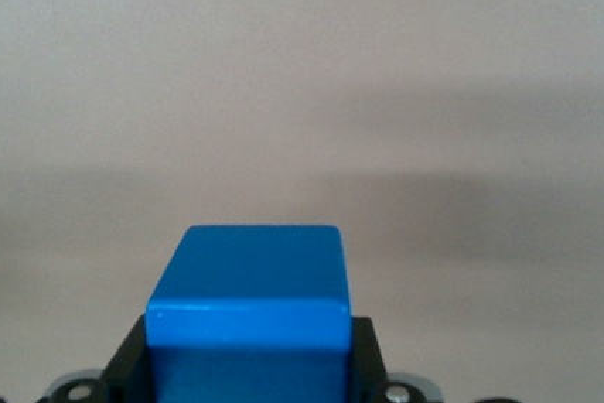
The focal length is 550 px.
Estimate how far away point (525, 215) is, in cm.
36.3
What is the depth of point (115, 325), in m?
0.40
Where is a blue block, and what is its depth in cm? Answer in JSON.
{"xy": [249, 308], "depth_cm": 13.1}
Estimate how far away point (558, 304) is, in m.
0.38
